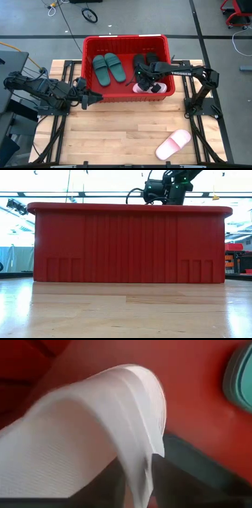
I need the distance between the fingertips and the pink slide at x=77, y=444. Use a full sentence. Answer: The distance separating the pink slide at x=77, y=444 from the fingertips is 0.064 m.
